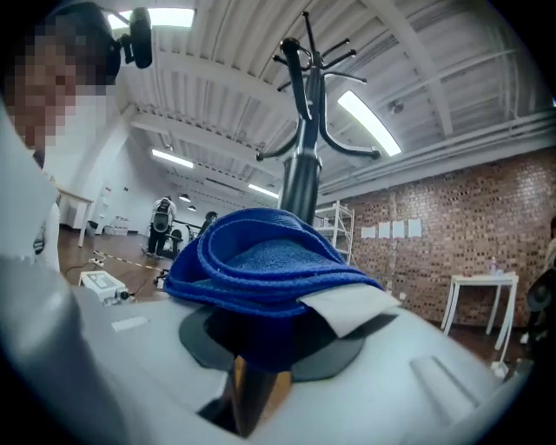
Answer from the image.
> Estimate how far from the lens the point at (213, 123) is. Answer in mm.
2129 mm
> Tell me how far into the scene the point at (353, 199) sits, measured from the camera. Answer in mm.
2722 mm
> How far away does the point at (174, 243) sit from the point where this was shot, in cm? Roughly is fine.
134 cm
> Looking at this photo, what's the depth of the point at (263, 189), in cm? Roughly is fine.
357 cm
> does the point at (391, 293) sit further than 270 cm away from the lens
no
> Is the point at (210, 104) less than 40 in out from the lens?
no
